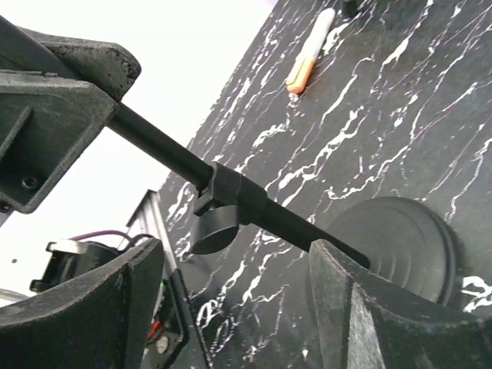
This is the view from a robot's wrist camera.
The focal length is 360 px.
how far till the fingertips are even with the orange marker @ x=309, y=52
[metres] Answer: 0.343 metres
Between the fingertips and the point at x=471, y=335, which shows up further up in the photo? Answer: the fingertips
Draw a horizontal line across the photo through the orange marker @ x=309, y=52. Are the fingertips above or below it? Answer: below
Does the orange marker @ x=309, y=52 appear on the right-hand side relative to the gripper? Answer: yes
